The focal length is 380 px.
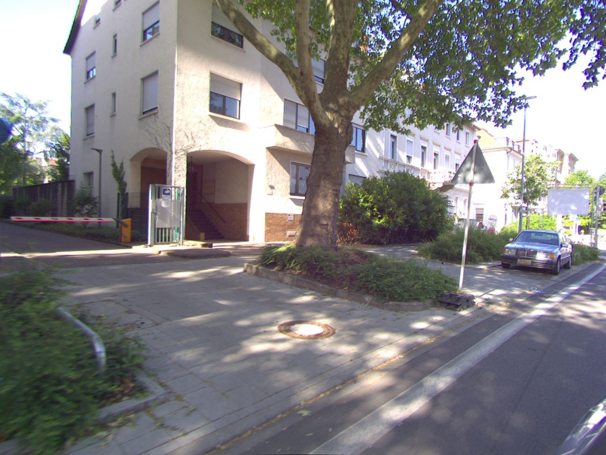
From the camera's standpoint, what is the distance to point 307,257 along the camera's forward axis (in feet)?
25.3

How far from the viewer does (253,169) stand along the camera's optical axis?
18.3 metres

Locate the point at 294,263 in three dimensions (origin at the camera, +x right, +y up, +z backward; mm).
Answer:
(-176, -751, -8091)

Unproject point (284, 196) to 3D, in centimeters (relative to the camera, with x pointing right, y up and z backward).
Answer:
(-95, 153, -1901)

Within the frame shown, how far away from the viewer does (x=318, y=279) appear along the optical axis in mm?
7578

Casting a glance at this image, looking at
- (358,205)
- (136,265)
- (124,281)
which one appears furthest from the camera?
(358,205)

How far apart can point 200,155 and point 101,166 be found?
6043 mm

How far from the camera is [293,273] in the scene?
26.0 feet

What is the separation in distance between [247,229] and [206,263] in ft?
28.5

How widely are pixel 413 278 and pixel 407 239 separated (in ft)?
48.2

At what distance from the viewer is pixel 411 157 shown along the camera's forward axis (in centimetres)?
3013

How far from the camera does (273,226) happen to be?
60.1 feet

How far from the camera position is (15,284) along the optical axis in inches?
160

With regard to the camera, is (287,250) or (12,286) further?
(287,250)

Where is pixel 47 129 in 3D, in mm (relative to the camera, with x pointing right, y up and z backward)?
(-32157, 11882, -46989)

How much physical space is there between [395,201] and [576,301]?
11.0 m

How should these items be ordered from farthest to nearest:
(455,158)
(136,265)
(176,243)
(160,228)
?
1. (455,158)
2. (176,243)
3. (160,228)
4. (136,265)

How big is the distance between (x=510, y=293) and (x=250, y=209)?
12.6 metres

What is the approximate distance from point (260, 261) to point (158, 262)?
296 centimetres

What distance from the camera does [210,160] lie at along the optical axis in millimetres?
20786

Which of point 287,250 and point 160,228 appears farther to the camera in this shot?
point 160,228

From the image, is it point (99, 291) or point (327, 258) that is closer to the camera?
point (99, 291)

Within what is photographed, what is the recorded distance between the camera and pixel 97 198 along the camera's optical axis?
2082 cm
